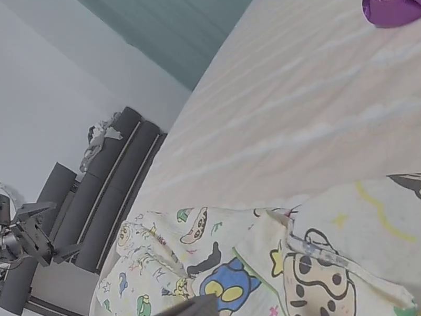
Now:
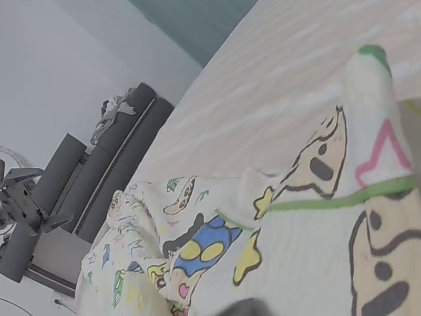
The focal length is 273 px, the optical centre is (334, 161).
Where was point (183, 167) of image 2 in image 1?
[189, 197]
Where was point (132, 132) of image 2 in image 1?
[120, 157]
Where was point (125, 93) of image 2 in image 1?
[111, 118]
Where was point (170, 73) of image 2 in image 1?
[153, 95]
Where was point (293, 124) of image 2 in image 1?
[290, 159]
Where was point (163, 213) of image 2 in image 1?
[181, 243]
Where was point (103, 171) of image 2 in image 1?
[95, 198]
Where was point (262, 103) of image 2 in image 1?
[259, 137]
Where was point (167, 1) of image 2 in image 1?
[146, 23]
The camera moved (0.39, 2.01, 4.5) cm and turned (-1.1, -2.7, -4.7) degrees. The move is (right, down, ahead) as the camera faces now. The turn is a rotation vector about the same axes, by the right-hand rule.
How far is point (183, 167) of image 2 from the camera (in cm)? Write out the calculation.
In image 1: (189, 197)
Lens distortion: too large to triangulate
Depth by eye ≈ 33.6 cm
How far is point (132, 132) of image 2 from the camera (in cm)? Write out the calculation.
In image 1: (120, 157)
Lens distortion: too large to triangulate
Depth by eye ≈ 170.2 cm
